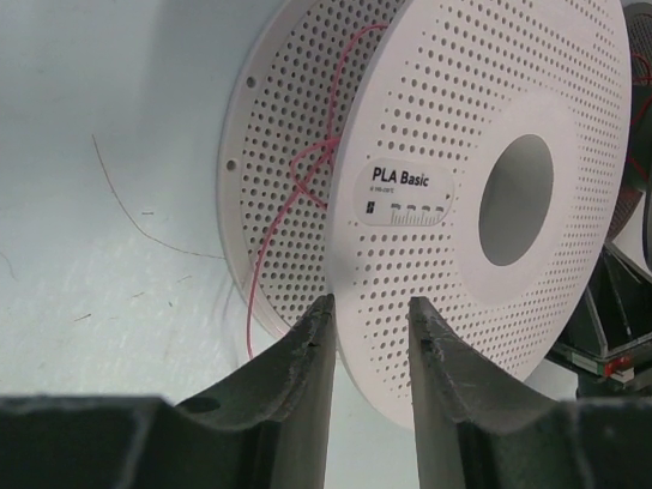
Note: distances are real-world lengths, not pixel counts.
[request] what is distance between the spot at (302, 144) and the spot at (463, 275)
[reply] ~81 mm
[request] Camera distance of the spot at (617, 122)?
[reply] ~228 mm
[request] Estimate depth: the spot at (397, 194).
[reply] ~151 mm
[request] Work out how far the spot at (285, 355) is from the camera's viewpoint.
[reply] ~98 mm
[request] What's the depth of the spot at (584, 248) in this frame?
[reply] ~250 mm
